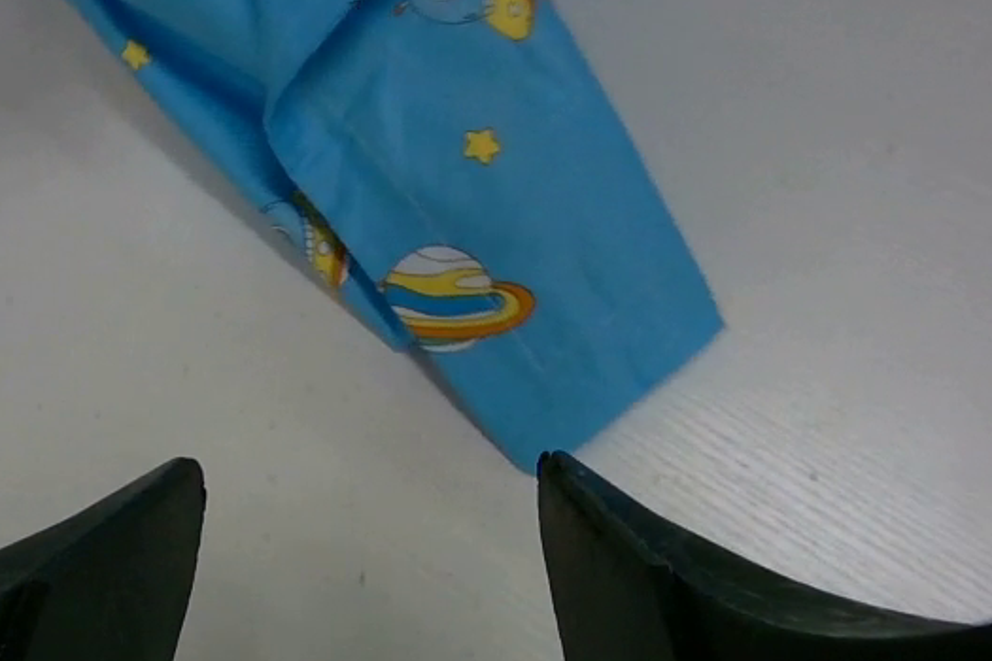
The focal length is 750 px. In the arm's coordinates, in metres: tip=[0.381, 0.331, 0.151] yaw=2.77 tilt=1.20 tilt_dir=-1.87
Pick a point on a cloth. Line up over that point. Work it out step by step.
Cloth: at (380, 74)
Where the gripper would land: (442, 537)
Gap right in the image ~ -0.008 m
Gap up in the image ~ 0.140 m
Image right, in the arm's axes = (cos(yaw), sin(yaw)) = (cos(2.77), sin(2.77)) = (-0.932, 0.363)
Image up, in the arm's axes = (-sin(yaw), cos(yaw)) = (-0.363, -0.932)
Move = gap right * image right + gap up * image up = -0.008 * (-0.932, 0.363) + 0.140 * (-0.363, -0.932) = (-0.043, -0.133) m
New position = tip + move = (0.381, 0.331) + (-0.043, -0.133) = (0.338, 0.198) m
Distance to move = sqrt((-0.043)**2 + (-0.133)**2) = 0.140 m
Lined up before the move (within 0.02 m)? 0.140 >= 0.02, so no
